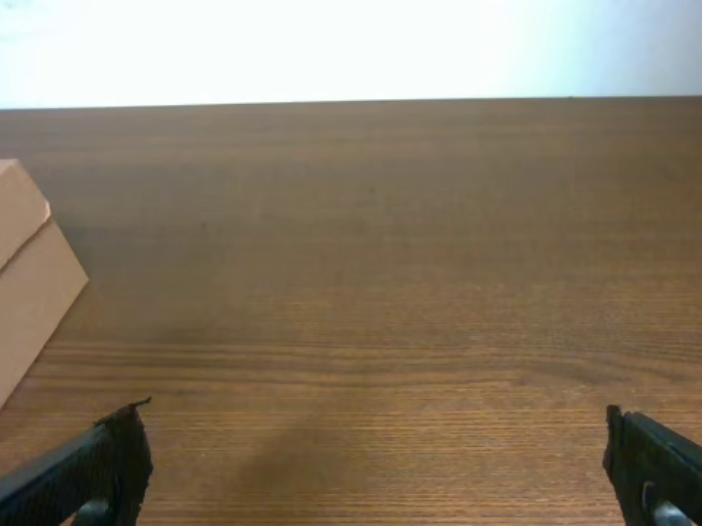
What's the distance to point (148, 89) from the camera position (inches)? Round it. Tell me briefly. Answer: 24 inches or so.
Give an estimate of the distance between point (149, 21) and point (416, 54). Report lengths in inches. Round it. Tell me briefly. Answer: Straight line: 12 inches.
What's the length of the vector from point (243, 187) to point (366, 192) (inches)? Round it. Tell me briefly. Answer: Around 5 inches.
